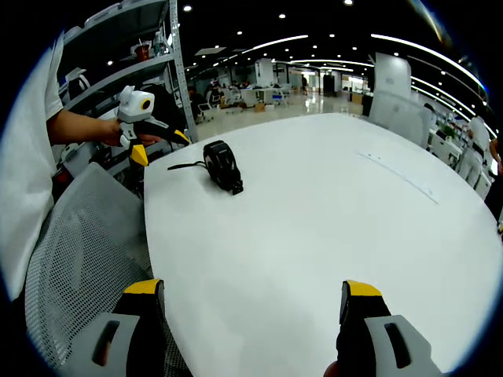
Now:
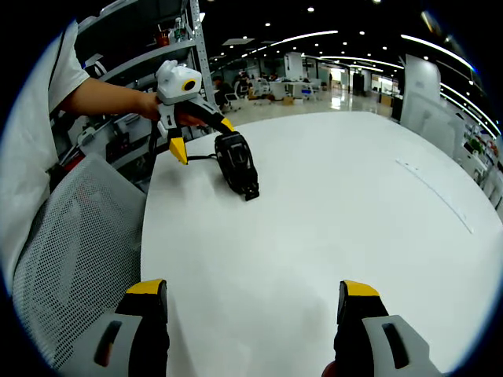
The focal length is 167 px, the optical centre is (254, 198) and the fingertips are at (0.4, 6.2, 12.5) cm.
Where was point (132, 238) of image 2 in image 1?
[134, 238]
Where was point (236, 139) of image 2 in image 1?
[221, 146]
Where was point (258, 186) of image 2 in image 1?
[242, 182]
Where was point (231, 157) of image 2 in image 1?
[219, 161]
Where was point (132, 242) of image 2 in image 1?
[134, 241]
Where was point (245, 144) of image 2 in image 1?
[229, 150]
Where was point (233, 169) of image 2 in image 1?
[221, 170]
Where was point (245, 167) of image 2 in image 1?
[230, 168]
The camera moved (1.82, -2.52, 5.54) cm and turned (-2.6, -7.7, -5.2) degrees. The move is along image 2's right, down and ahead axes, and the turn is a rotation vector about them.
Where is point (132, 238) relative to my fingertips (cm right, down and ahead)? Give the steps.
In image 1: (134, 238)
Lens distortion: too large to triangulate
Depth by eye ≈ 23.1 cm
Right of the camera ≈ -21.5 cm
Down from the camera ≈ 6.9 cm
Offset = (right, down, depth) − fingertips = (-21.5, 6.9, 23.1) − (0.4, 6.2, 12.5) = (-21.9, 0.7, 10.6) cm
Would closing now pinch that exact spot? no
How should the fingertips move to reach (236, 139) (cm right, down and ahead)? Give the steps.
In image 1: (221, 146)
Lens distortion: too large to triangulate
Depth by eye ≈ 25.6 cm
Right of the camera ≈ -2.9 cm
Down from the camera ≈ -9.6 cm
Offset = (right, down, depth) − fingertips = (-2.9, -9.6, 25.6) − (0.4, 6.2, 12.5) = (-3.3, -15.8, 13.1) cm
Would closing now pinch that exact spot? no
